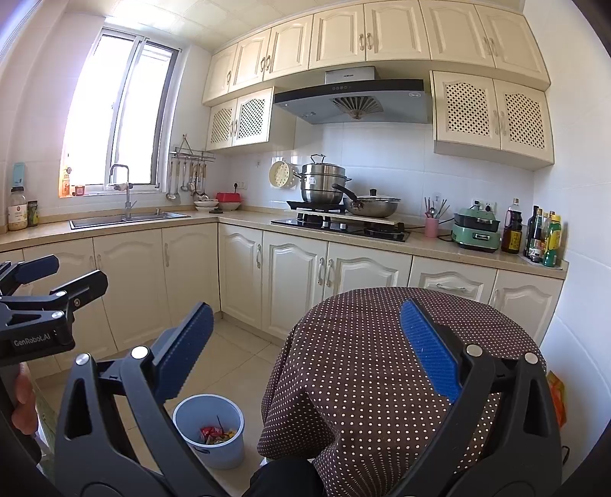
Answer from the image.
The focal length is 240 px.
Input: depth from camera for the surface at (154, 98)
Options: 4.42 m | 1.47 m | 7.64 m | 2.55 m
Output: 1.47 m
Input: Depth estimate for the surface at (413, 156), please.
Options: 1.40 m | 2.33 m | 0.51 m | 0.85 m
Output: 1.40 m
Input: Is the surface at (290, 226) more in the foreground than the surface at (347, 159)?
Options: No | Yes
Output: Yes
